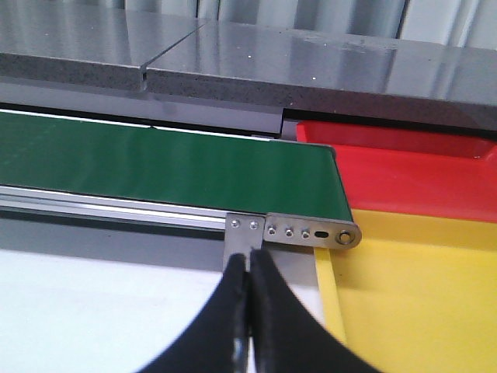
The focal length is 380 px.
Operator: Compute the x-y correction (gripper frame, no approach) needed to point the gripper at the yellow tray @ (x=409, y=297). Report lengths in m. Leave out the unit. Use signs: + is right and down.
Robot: [0.142, 0.150]
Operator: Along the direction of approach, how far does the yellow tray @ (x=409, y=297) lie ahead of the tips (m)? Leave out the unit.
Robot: 0.188
